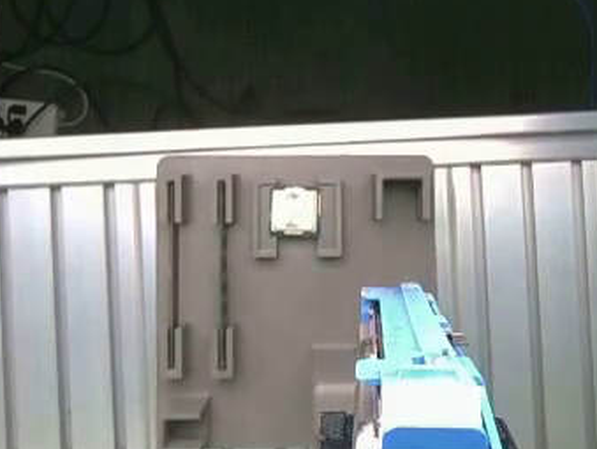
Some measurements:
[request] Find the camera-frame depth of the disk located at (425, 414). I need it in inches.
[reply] Around 4.8 in.
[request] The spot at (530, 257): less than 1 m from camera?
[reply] Yes.
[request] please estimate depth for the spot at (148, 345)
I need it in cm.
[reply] Its depth is about 54.5 cm.
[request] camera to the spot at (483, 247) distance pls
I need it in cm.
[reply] It's about 52.8 cm away.
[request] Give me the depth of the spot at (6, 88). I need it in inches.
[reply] I'd say 54.5 in.
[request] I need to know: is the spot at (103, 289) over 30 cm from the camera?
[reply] Yes.
